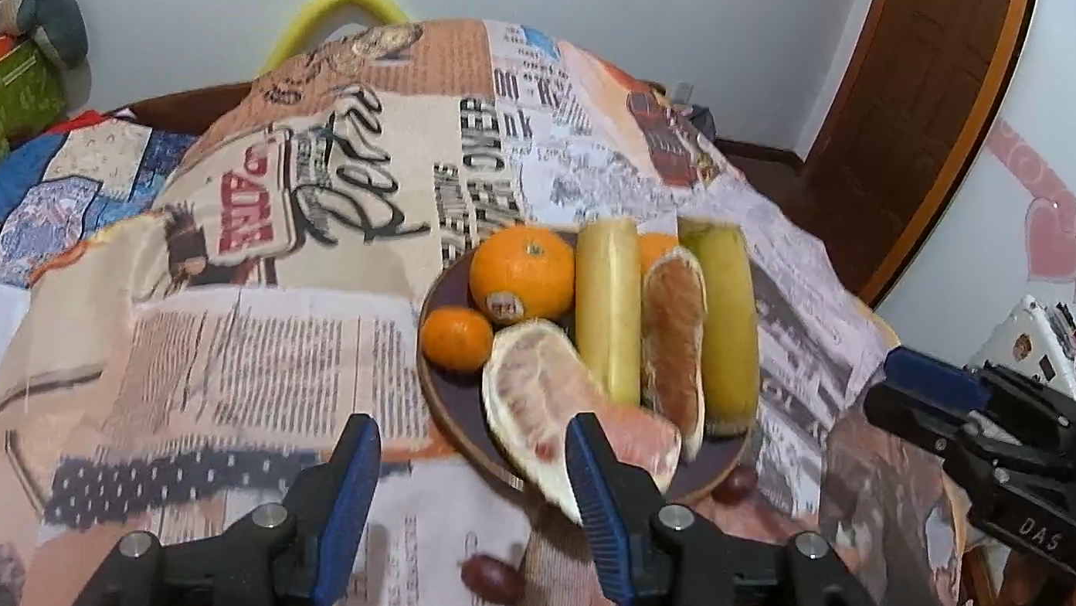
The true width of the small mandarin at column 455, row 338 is 3.4 cm.
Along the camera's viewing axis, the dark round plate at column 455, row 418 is 21.0 cm out.
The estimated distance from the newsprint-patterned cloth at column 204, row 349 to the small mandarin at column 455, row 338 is 13.4 cm.
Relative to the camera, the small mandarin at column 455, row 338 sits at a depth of 21.7 cm.
